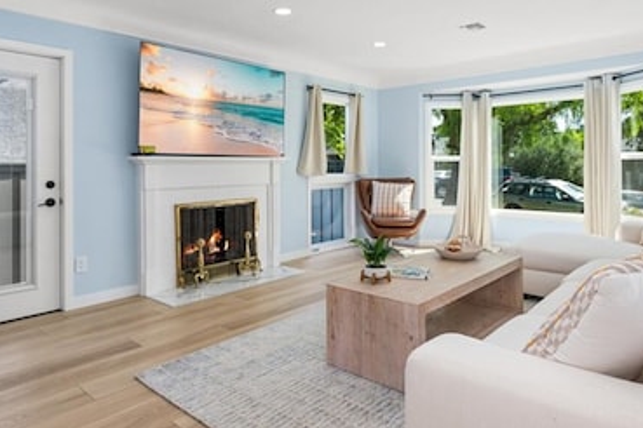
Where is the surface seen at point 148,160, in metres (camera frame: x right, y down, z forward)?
(-1.40, -0.45, 3.71)

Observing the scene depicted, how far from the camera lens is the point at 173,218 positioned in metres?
3.95

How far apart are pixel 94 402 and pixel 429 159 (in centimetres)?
477

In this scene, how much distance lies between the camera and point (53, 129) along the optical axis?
3.35 m

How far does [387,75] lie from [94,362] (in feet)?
15.6

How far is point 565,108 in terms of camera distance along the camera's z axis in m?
4.92

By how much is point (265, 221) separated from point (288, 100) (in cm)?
140

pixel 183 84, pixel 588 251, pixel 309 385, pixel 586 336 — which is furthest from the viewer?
pixel 183 84

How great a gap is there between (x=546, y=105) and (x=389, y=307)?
3.98m

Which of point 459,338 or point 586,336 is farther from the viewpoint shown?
point 459,338

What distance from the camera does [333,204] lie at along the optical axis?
585cm

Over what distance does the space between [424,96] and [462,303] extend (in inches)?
132

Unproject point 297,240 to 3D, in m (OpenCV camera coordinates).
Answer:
(-0.27, 0.28, 5.29)

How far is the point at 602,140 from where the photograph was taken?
14.6ft

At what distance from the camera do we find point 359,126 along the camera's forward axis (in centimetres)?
582

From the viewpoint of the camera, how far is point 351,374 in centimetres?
245

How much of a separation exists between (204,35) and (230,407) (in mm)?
3150

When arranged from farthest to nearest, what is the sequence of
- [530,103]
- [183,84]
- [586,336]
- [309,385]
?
[530,103], [183,84], [309,385], [586,336]

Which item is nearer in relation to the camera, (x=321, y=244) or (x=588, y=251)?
(x=588, y=251)

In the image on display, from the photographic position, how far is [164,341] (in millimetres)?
2916

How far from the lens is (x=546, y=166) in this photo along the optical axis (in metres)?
5.18

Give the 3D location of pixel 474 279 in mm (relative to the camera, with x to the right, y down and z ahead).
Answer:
(862, 351, 2570)
